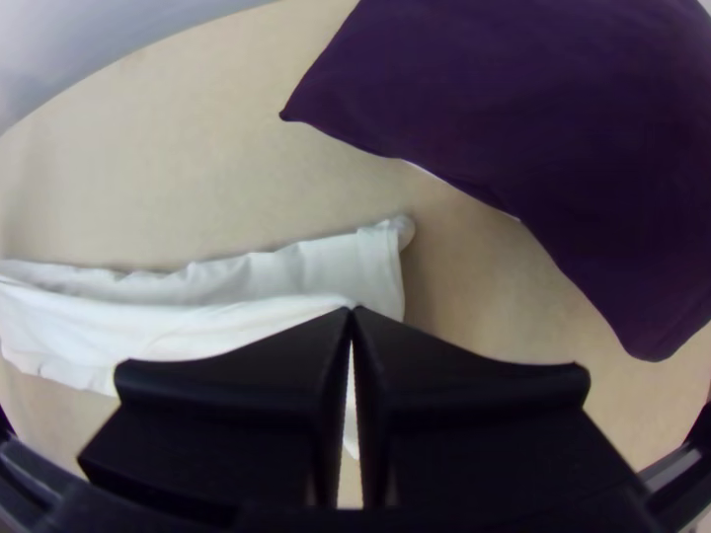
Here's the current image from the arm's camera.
The distance between the lens and point (558, 160) is 129 millimetres.
The image puts point (268, 140) at a depth of 251 millimetres.
The distance between the camera and point (281, 192) comes out to 249 millimetres.
Relative to the camera, point (213, 185) sits at a depth of 259 millimetres.
In the comparison between point (336, 112) and point (450, 45), the closer to the camera is point (450, 45).
In camera coordinates, point (586, 95) has a depth of 107 millimetres.
The distance of point (586, 95) from point (336, 112) is about 129 millimetres.
